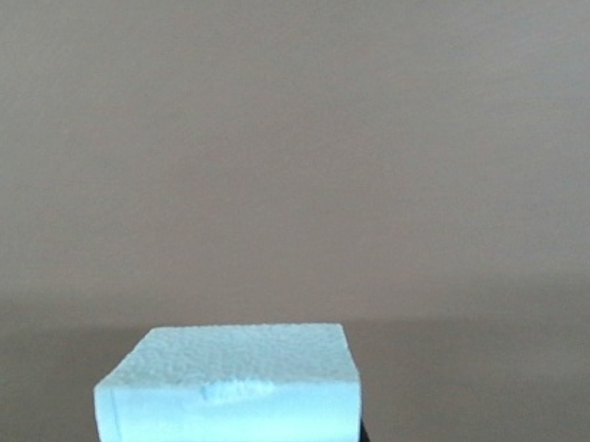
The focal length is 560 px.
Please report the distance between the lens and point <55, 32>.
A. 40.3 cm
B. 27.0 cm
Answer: B
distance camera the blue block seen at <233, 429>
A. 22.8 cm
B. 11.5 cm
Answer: B
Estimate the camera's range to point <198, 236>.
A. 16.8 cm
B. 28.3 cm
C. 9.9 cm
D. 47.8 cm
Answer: B
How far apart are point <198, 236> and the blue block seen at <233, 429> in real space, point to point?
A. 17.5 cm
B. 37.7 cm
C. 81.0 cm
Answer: A
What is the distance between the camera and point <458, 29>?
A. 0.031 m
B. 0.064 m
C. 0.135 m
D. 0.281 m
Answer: D
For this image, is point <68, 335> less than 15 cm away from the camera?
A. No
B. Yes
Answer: A
